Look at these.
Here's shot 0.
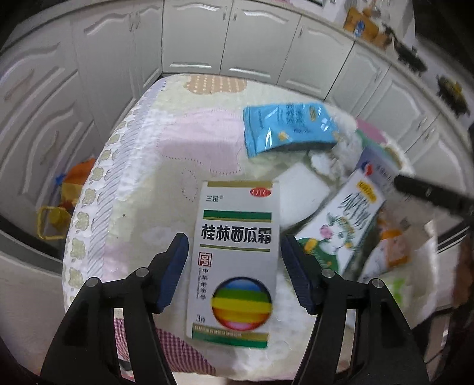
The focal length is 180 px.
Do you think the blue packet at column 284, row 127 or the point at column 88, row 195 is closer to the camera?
Should be the point at column 88, row 195.
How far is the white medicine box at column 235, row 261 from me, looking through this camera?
Around 0.123 meters.
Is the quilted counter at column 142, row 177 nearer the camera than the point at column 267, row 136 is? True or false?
True
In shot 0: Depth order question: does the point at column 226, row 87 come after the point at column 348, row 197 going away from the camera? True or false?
True
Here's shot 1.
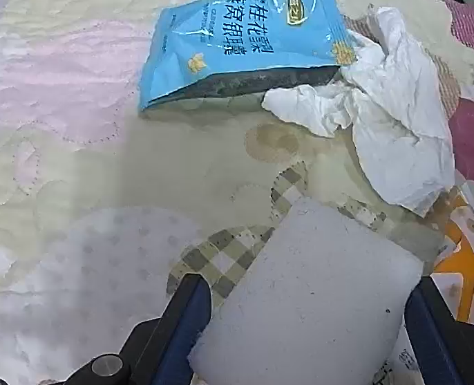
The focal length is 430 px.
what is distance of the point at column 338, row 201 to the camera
The depth is 0.204 meters.
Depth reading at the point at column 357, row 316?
About 0.100 meters.
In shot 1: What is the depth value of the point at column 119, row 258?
Looks like 0.182 meters.
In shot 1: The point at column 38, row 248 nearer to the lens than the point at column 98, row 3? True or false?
True
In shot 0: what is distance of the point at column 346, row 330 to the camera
0.104 meters from the camera.
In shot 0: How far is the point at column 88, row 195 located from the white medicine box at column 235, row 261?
The distance is about 0.150 meters.
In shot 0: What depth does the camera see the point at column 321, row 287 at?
Somewhere near 0.068 meters.
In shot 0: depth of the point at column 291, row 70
The depth is 1.123 meters.
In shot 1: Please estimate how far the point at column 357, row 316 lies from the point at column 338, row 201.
Estimated: 0.109 meters.
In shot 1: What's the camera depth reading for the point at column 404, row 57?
Roughly 0.224 meters.
